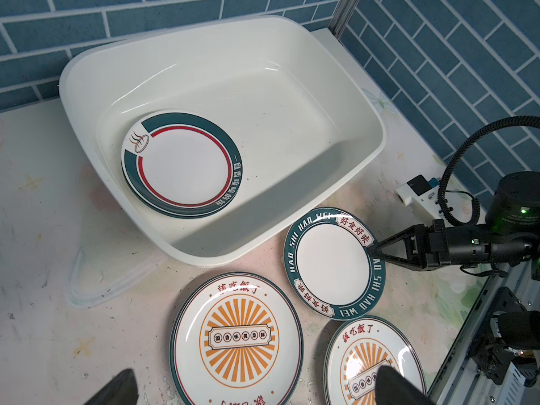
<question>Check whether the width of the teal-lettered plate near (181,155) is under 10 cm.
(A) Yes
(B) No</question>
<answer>B</answer>
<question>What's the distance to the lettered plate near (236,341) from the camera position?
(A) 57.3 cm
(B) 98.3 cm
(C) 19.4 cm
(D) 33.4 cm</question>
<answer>D</answer>
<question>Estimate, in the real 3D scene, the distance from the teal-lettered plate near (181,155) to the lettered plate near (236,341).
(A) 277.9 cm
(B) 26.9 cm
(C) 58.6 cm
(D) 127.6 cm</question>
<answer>B</answer>
